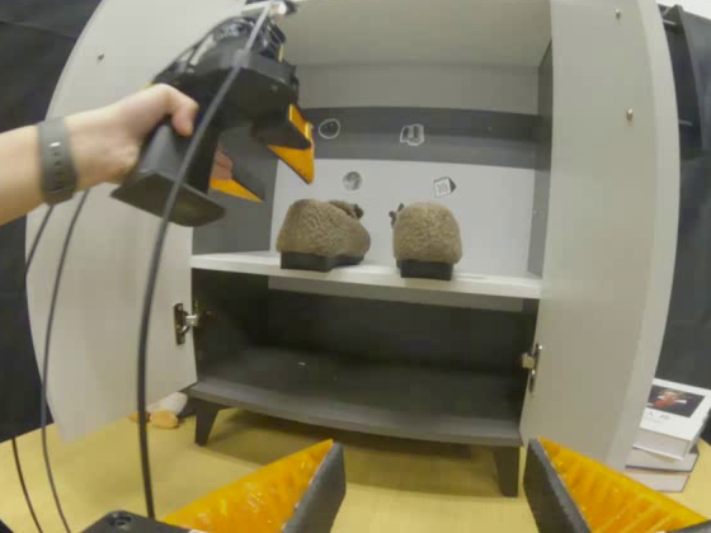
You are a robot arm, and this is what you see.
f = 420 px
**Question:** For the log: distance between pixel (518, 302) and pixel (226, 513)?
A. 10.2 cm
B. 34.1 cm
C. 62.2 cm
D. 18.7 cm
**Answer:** C.

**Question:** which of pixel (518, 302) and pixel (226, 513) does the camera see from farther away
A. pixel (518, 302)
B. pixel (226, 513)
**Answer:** A.

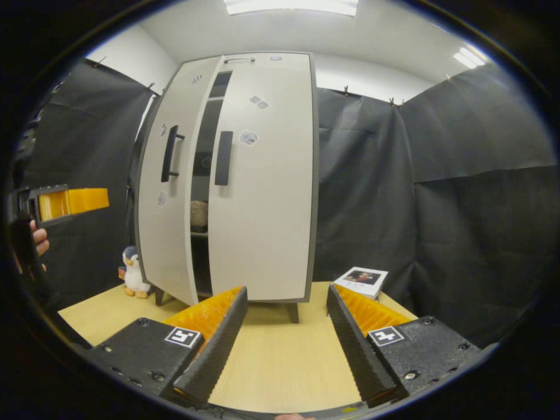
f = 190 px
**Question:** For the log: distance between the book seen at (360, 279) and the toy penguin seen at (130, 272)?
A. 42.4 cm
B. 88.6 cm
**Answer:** B.

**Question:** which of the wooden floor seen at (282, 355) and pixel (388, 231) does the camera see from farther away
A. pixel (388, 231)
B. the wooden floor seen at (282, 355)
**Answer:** A.

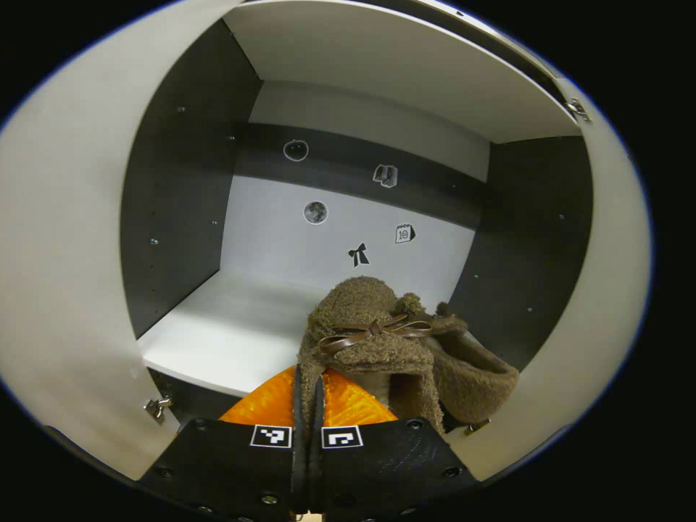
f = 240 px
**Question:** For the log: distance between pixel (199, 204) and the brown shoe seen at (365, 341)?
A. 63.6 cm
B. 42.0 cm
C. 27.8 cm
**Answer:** C.

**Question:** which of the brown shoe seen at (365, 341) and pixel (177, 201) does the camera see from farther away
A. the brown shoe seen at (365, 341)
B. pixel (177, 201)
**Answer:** B.

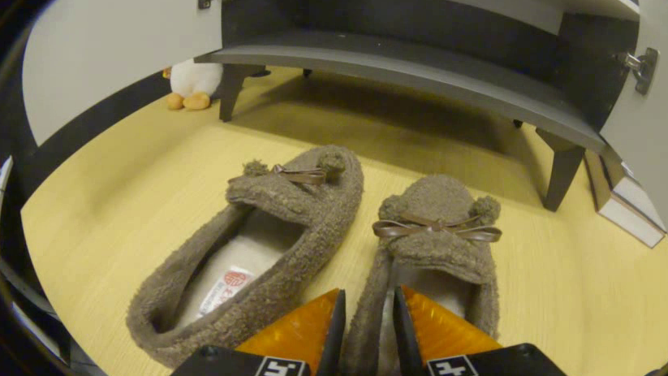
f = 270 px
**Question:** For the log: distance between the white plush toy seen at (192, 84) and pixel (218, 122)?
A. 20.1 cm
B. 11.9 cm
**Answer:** B.

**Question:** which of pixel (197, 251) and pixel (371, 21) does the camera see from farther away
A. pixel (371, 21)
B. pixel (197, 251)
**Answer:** A.

